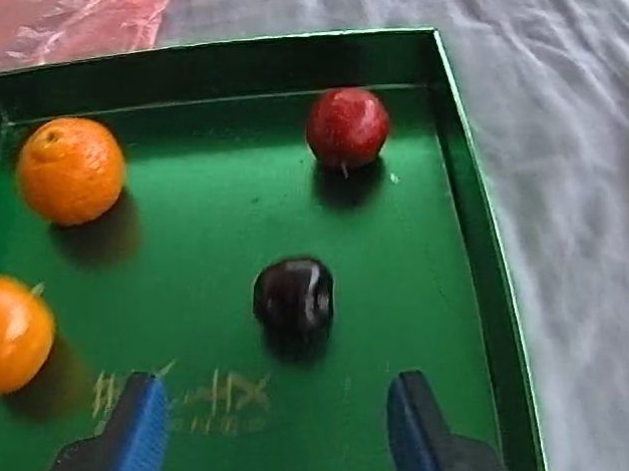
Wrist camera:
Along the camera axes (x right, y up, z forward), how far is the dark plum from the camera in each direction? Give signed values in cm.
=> (0.6, -2.3, 20.3)
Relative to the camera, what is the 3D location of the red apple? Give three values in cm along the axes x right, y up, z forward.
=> (2.8, 3.9, 23.7)
